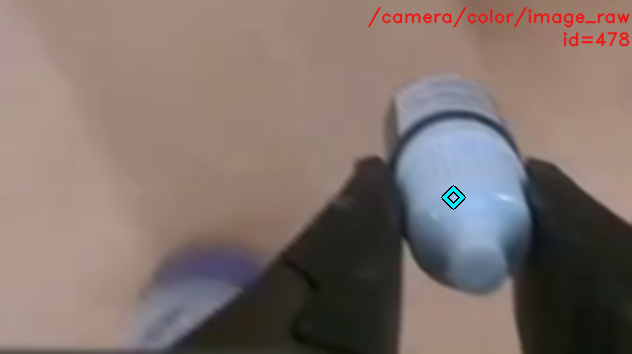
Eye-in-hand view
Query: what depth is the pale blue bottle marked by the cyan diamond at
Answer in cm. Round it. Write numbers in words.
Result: nine centimetres
